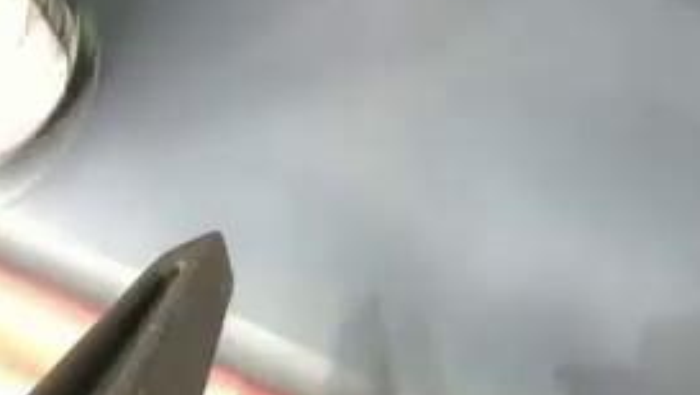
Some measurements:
**Question:** If I'm looking through this camera, how far away is the point at (88, 391)? A rough figure will do. Tell me briefly.
**Answer:** Somewhere near 4 inches.

**Question:** Which is farther away in this picture, the point at (337, 355) or the point at (655, 19)? Tell me briefly.
**Answer:** The point at (655, 19) is the farther one.

**Question:** How far off is the point at (511, 360) from whoever took this picture? A rough figure will do. Tell me briefly.
**Answer:** 7 inches or so.

**Question:** Depth of the point at (314, 283) from the viewer? A rough figure will do. Tell me briefly.
**Answer:** That's 8 inches.

